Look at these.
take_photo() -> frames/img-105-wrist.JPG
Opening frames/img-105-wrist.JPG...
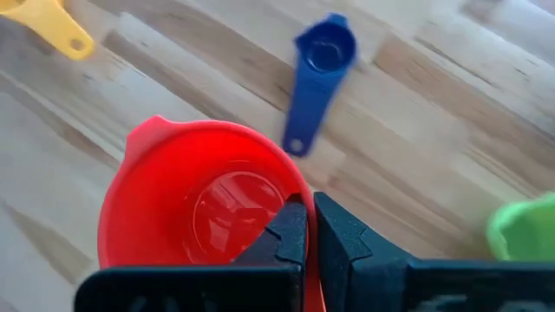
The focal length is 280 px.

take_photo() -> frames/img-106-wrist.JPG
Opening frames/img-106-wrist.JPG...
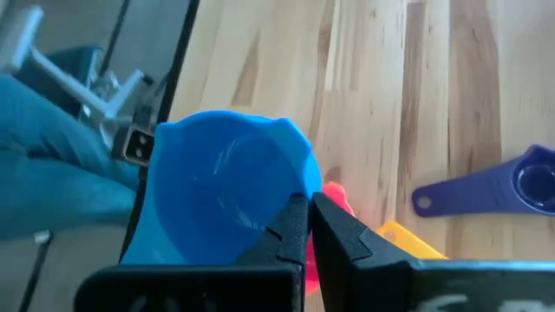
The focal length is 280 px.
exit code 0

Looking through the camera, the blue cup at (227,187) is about fourteen centimetres away.
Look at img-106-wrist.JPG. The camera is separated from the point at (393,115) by thirty centimetres.
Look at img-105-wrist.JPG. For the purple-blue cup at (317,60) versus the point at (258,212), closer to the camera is the point at (258,212).
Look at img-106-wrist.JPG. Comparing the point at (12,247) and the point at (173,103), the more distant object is the point at (12,247).
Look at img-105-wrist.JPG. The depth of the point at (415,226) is twenty-six centimetres.
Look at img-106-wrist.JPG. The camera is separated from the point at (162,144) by twelve centimetres.
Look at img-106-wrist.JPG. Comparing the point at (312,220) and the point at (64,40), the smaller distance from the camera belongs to the point at (312,220).
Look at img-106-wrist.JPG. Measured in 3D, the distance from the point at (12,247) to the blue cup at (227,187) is two hundred thirty-eight centimetres.
